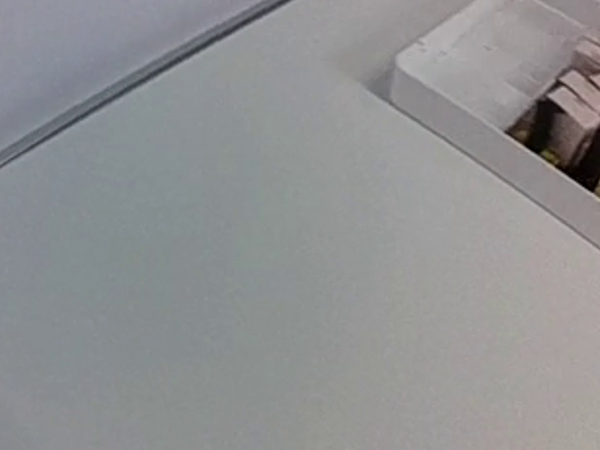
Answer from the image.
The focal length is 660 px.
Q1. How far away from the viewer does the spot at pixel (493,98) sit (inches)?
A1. 21.3 inches

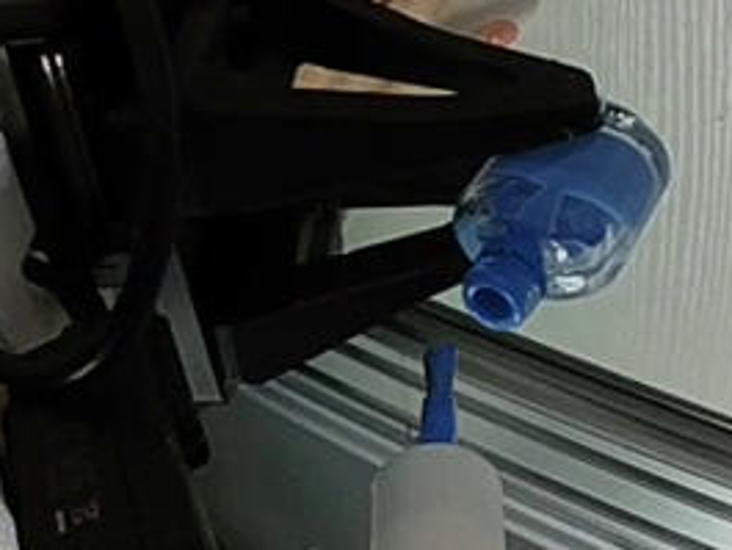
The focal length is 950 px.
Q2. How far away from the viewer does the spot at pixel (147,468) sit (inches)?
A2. 4.4 inches

